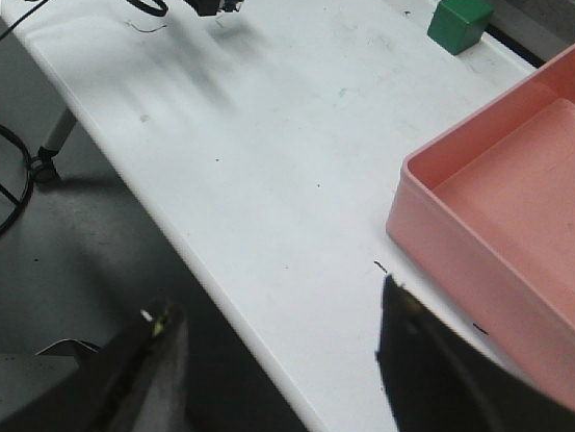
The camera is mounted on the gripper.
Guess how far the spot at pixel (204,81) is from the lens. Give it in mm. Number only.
567
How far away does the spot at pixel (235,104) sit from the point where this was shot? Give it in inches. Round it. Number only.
22
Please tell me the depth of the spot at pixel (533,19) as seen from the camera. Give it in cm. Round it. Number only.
59
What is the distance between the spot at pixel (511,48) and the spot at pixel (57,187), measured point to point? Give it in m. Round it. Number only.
1.10
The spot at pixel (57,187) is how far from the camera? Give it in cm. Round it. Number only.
130
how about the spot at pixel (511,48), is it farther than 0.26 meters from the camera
Yes
